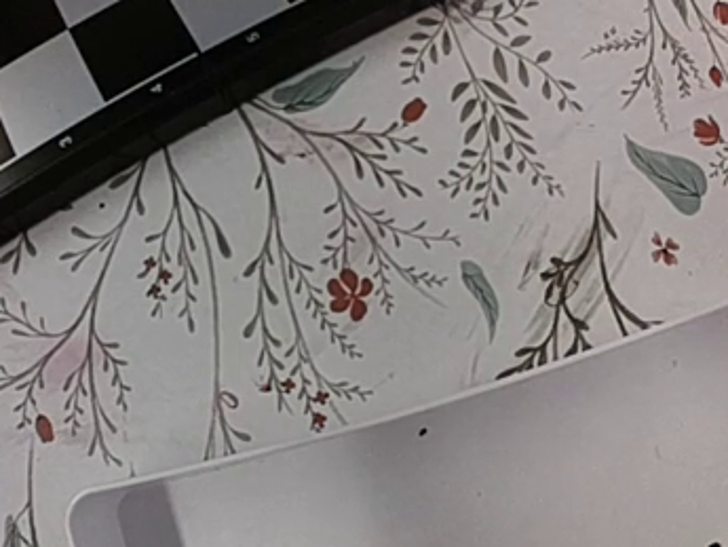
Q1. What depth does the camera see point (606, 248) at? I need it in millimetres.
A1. 217 mm, roughly.

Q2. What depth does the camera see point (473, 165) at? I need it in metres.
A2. Its depth is about 0.221 m.

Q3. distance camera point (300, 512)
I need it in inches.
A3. About 7.6 in.

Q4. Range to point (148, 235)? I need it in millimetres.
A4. About 210 mm.

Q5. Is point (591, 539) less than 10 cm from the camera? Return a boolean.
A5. false

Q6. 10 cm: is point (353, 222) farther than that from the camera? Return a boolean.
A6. true

